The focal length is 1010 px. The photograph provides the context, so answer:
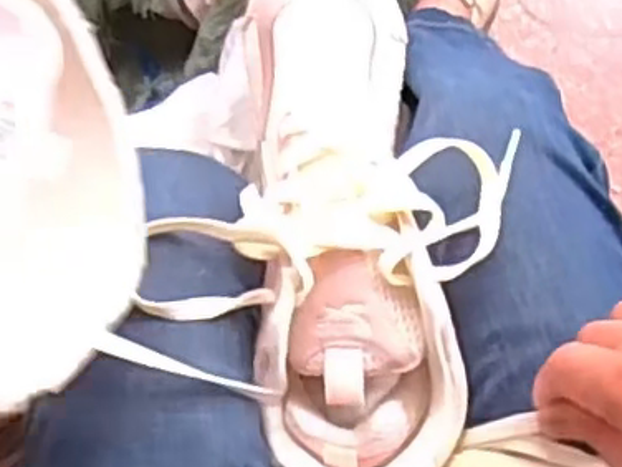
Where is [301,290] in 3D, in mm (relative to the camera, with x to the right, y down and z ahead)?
(-4, 23, 407)

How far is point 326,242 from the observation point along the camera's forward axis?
0.417m

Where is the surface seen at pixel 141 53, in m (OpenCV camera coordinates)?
(-0.151, -0.160, 0.903)

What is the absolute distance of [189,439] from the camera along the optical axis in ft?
1.314

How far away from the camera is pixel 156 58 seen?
0.907m

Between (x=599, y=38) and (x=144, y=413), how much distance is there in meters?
0.643

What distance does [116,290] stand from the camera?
36.1 cm

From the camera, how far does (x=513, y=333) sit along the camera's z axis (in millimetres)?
429

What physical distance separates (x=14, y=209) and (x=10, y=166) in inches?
0.56

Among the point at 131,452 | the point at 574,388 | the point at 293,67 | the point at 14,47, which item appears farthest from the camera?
the point at 293,67

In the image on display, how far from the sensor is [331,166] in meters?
0.420

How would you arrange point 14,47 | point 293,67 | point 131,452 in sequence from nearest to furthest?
point 14,47 < point 131,452 < point 293,67

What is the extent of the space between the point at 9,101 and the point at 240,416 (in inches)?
6.46

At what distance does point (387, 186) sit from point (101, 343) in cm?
14.1

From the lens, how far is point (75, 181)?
0.348m

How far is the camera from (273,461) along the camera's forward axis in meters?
0.431

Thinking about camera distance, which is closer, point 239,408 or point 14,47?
point 14,47

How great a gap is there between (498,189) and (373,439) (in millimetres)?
121

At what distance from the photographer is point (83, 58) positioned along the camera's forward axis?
0.358 m

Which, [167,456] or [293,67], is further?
[293,67]

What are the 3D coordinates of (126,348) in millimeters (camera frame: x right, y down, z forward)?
(-66, 41, 362)

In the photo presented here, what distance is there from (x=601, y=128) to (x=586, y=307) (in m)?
0.497
